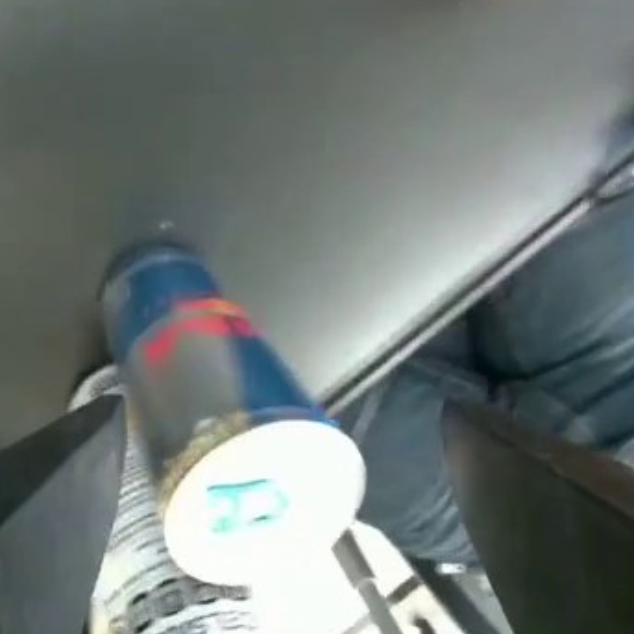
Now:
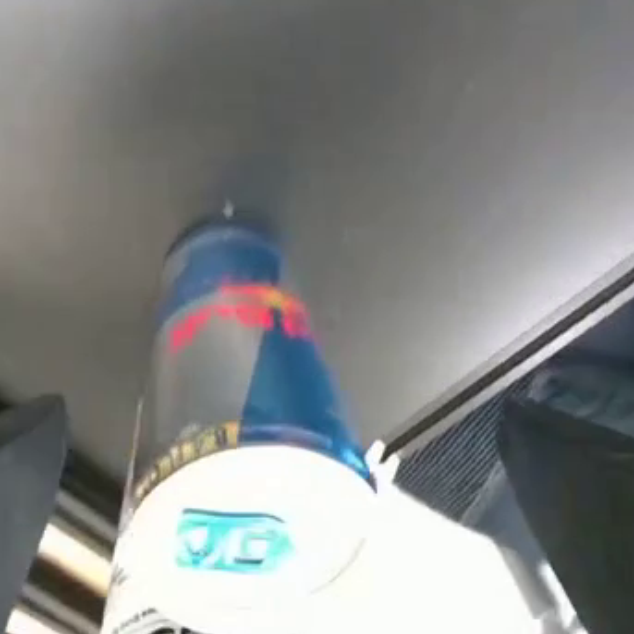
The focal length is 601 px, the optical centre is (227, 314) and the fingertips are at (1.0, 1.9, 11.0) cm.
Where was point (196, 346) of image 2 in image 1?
[179, 356]
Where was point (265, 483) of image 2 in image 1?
[266, 457]
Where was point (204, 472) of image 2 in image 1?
[224, 454]
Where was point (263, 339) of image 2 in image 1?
[229, 342]
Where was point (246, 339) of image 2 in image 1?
[218, 344]
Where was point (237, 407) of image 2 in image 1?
[234, 399]
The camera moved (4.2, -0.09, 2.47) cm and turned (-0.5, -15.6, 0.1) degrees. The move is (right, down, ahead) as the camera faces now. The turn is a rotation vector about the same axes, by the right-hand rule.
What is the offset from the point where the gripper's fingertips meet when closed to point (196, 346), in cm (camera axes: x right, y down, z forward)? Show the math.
Match in image 1: (179, 356)
Lens distortion: small
Without the rotation = (179, 356) rotated by (0.5, 15.6, -0.1) degrees = (344, 351)
Shift in x = 344 - 196 = 148 px
Pixels from centre = 344 - 227 = 117 px
Depth = (focal length · move right - pixels from centre · move ahead) / shift = (601 · 4.2 - 117 · 2.47) / 148 = (2524.2 - 288.99) / 148 = 2235.21 / 148 = 15.1 cm
Right of the camera = (x - centre x) · depth / focal length = (196 - 227) · 15.1 / 601 = -0.8 cm
Down from the camera = (y - centre y) · depth / focal length = (346 - 314) · 15.1 / 601 = 0.8 cm
Offset = (right, down, depth) - fingertips = (-0.8, 0.8, 15.1) - (1.0, 1.9, 11.0) = (-1.8, -1.1, 4.1) cm
Would closing now pinch that exact spot? no
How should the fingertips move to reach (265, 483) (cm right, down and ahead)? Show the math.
Match in image 1: (266, 457)
Lens distortion: small
Without the rotation = (266, 457) rotated by (0.5, 15.6, -0.1) degrees = (438, 459)
Shift in x = 438 - 265 = 173 px
Pixels from centre = 438 - 227 = 211 px
Depth = (focal length · move right - pixels from centre · move ahead) / shift = (601 · 4.2 - 211 · 2.47) / 173 = (2524.2 - 521.17) / 173 = 2003.03 / 173 = 11.6 cm
Right of the camera = (x - centre x) · depth / focal length = (265 - 227) · 11.6 / 601 = 0.7 cm
Down from the camera = (y - centre y) · depth / focal length = (483 - 314) · 11.6 / 601 = 3.3 cm
Offset = (right, down, depth) - fingertips = (0.7, 3.3, 11.6) - (1.0, 1.9, 11.0) = (-0.3, 1.4, 0.6) cm
Would closing now pinch that exact spot? maybe
